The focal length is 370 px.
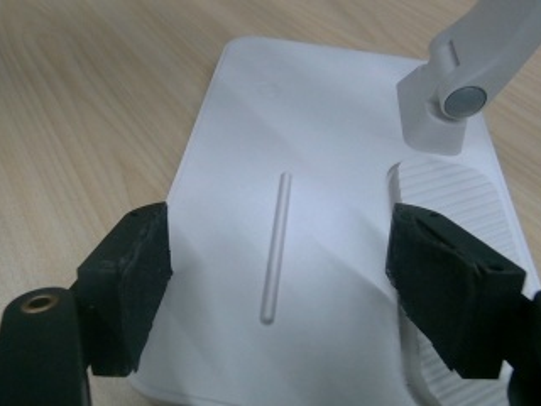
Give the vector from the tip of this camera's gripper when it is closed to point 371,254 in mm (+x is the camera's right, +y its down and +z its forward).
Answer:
(34, 12, 19)

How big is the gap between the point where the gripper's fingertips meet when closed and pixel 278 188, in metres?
0.035

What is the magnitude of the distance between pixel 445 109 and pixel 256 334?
10.6 centimetres

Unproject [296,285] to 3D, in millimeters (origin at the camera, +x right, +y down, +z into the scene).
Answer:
(9, 27, 124)

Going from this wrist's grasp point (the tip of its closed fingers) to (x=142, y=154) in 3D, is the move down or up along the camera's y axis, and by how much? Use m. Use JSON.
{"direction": "up", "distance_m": 0.026}

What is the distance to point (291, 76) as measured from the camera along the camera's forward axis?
187 mm

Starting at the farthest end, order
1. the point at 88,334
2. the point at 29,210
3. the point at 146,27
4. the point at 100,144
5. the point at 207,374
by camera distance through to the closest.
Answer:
1. the point at 146,27
2. the point at 100,144
3. the point at 29,210
4. the point at 207,374
5. the point at 88,334

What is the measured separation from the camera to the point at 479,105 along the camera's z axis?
0.137 meters

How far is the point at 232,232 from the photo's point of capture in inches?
5.18

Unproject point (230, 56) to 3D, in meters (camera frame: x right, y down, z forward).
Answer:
(-0.021, -0.077, 0.192)

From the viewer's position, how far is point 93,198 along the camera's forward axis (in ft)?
0.434

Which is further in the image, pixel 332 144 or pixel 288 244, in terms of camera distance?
pixel 332 144

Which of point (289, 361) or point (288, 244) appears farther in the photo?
point (288, 244)

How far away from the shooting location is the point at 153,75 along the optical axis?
0.588ft

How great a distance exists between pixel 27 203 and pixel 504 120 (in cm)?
22.6

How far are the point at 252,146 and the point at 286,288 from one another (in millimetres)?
64

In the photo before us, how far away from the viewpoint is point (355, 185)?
151 millimetres

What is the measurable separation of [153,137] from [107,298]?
10.4cm

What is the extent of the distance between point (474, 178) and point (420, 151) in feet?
0.078

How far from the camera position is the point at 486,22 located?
12.8 cm

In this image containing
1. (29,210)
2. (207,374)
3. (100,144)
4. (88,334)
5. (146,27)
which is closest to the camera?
(88,334)

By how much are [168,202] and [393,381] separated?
95mm

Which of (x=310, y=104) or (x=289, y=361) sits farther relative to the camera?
(x=310, y=104)

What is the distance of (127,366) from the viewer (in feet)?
0.221

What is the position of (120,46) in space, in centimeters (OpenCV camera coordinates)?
(-7.9, -8.3, 18.9)

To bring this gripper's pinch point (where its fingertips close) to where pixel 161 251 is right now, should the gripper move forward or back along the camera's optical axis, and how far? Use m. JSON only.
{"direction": "back", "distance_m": 0.026}

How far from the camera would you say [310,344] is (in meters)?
0.114
